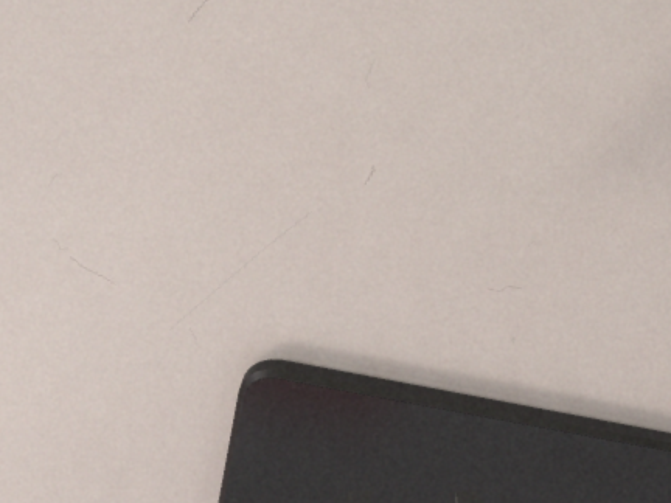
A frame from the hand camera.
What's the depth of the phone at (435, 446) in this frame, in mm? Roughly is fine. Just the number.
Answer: 187
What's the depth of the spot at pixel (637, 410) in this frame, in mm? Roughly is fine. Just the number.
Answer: 188
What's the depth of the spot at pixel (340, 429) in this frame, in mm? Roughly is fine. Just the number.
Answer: 186
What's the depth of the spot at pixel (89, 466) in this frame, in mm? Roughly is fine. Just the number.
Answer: 208
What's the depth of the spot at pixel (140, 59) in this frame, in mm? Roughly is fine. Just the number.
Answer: 152
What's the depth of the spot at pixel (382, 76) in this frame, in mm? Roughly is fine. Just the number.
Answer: 150
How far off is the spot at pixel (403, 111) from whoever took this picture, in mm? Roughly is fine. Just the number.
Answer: 153
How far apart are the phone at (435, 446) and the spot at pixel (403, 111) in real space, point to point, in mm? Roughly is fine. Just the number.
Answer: 102
